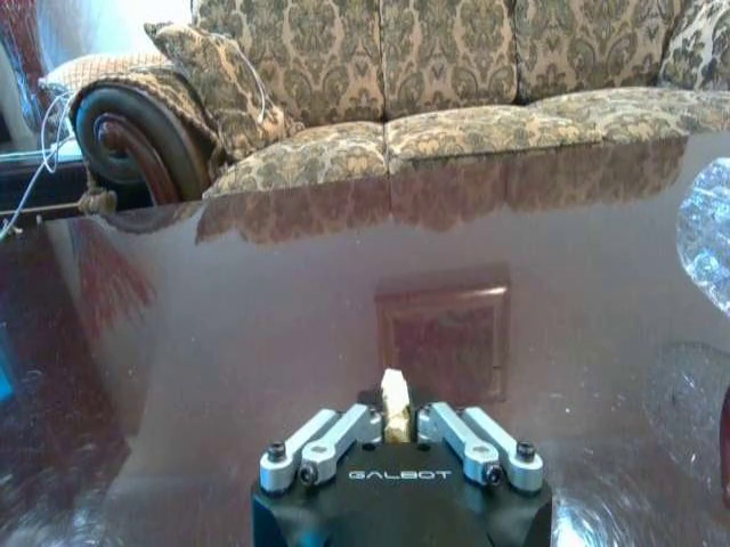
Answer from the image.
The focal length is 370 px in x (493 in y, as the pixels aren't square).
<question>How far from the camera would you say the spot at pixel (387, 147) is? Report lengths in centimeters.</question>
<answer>roughly 105.3 cm</answer>
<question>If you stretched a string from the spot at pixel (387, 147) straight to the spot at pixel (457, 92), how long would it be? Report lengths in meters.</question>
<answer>roughly 0.513 m</answer>
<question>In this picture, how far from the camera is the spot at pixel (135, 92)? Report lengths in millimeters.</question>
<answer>roughly 938 mm</answer>
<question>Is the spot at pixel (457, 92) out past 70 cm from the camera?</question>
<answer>yes</answer>
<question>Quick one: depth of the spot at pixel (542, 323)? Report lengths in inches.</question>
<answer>roughly 10.1 in</answer>
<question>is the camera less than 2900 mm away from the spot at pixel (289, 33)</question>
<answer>yes</answer>
